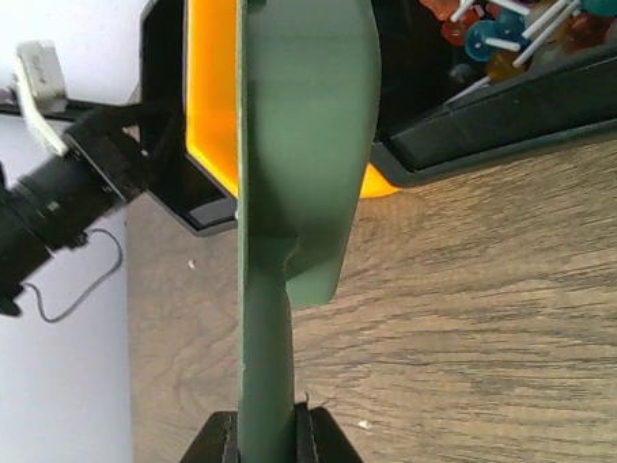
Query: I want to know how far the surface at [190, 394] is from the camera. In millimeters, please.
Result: Depth: 520 millimeters.
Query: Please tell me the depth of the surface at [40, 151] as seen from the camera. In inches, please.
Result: Roughly 31.4 inches from the viewpoint.
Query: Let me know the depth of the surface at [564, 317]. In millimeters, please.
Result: 197 millimeters.
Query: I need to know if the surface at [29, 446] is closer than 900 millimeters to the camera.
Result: Yes
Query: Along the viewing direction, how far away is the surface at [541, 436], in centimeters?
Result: It's 20.2 centimeters away.
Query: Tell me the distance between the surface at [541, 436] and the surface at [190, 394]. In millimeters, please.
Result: Estimated: 388 millimeters.
